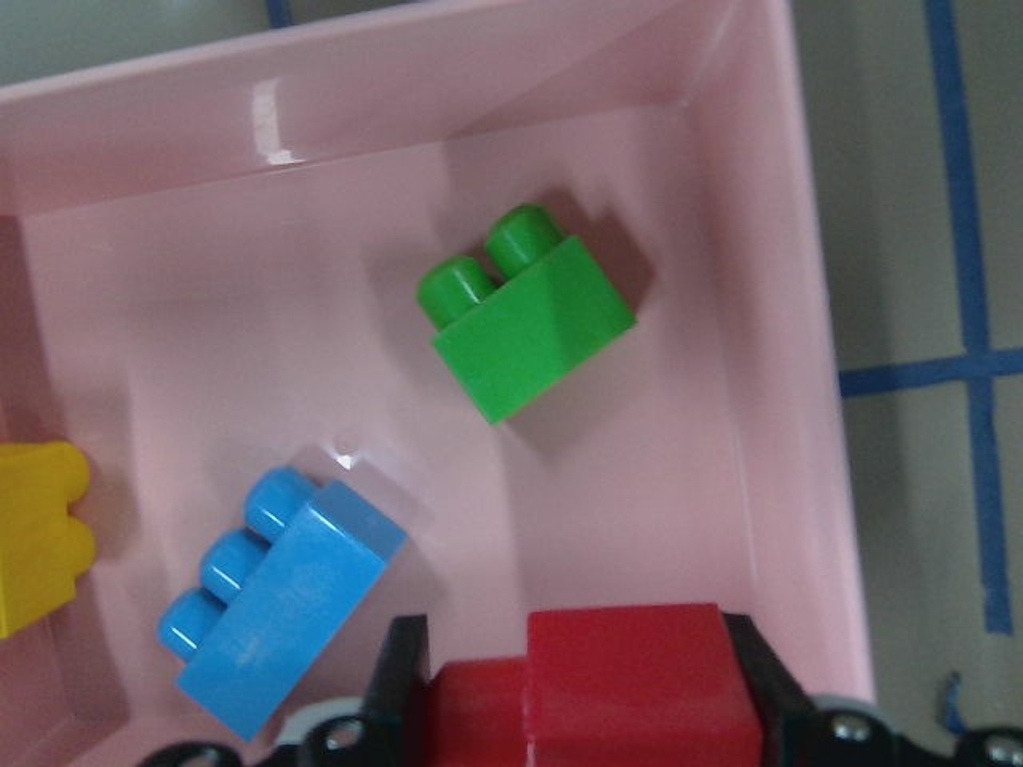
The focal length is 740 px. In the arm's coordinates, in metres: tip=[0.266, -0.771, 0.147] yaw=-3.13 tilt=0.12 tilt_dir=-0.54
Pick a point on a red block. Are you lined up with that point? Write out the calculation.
Red block: at (622, 681)
Going straight down, the gripper lands at: (569, 651)
Error right in the image ≈ 0.010 m
Error up in the image ≈ 0.009 m (as if seen from straight overhead; perspective puts the point's pixel below the landing spot)
Image right, in the arm's axes = (cos(yaw), sin(yaw)) = (cos(-3.13), sin(-3.13)) = (-1.000, -0.012)
Image up, in the arm's axes = (-sin(yaw), cos(yaw)) = (0.012, -1.000)
Move = error right · image right + error up · image up = 0.010 · (-1.000, -0.012) + 0.009 · (0.012, -1.000) = (-0.010, -0.009) m
New position = tip + move = (0.266, -0.771) + (-0.010, -0.009) = (0.256, -0.780) m
Length of the move = √((-0.010)² + (-0.009)²) = 0.013 m
Lined up (within 0.02 m)? 0.013 < 0.02, so yes
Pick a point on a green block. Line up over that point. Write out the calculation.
Green block: at (529, 328)
Going straight down, the gripper lands at: (569, 651)
Error right in the image ≈ -0.016 m
Error up in the image ≈ 0.072 m
Image right, in the arm's axes = (cos(yaw), sin(yaw)) = (cos(-3.13), sin(-3.13)) = (-1.000, -0.012)
Image up, in the arm's axes = (-sin(yaw), cos(yaw)) = (0.012, -1.000)
Move = error right · image right + error up · image up = -0.016 · (-1.000, -0.012) + 0.072 · (0.012, -1.000) = (0.017, -0.072) m
New position = tip + move = (0.266, -0.771) + (0.017, -0.072) = (0.283, -0.843) m
Length of the move = √(0.017² + (-0.072)²) = 0.074 m
Lined up already (within 0.02 m)? 0.074 ≥ 0.02, so no
